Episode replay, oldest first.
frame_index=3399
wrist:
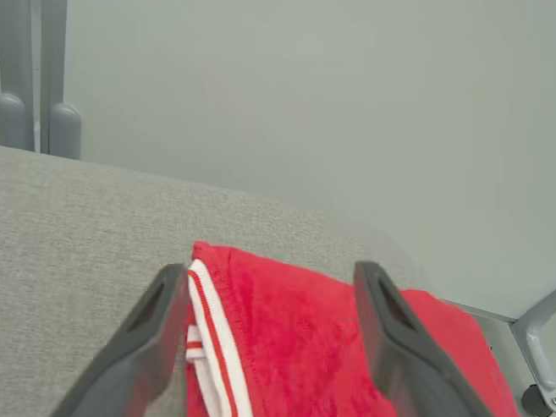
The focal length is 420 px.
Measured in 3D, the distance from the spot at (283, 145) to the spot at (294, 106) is 65 mm.
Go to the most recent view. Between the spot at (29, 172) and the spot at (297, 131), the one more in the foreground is the spot at (29, 172).
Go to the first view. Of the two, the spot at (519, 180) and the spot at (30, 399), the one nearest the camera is the spot at (30, 399).
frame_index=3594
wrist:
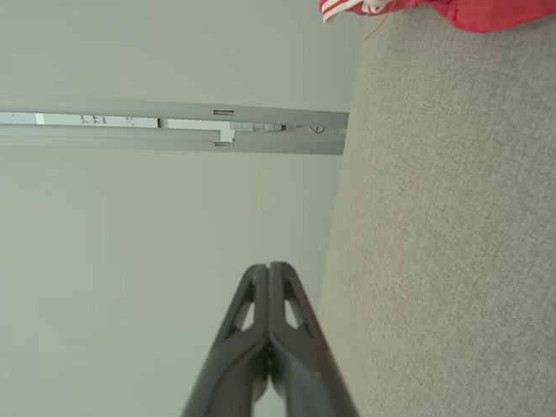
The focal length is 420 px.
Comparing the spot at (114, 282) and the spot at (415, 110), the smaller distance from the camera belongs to the spot at (415, 110).
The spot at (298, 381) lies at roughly 71 mm from the camera.
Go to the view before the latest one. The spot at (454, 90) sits 602 mm from the camera.
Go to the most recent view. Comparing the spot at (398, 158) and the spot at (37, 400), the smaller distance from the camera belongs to the spot at (398, 158).
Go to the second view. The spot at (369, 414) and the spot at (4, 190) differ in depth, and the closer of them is the spot at (369, 414).
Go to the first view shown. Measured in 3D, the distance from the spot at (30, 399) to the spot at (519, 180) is 745 mm.
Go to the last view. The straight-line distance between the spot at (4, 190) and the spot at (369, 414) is 715 mm.
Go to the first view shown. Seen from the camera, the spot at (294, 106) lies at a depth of 609 mm.
